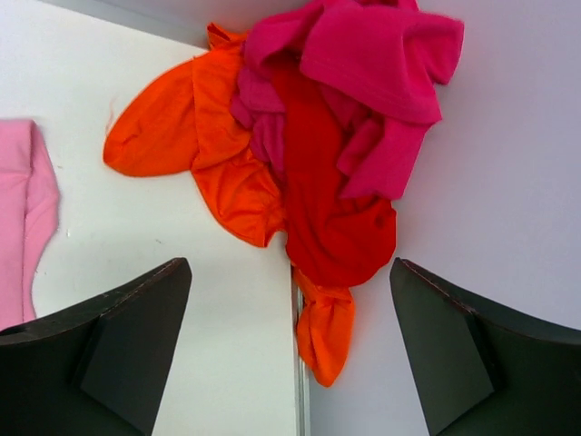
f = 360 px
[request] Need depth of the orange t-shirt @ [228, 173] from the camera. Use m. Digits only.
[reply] 0.442
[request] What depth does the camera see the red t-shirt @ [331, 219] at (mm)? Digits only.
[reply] 426
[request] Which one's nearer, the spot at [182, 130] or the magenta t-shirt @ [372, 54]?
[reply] magenta t-shirt @ [372, 54]
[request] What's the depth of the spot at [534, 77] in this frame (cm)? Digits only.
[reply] 32.1
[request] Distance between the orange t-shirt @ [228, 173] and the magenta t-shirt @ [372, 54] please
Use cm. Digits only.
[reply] 22.1
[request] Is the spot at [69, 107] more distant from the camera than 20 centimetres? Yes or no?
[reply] Yes
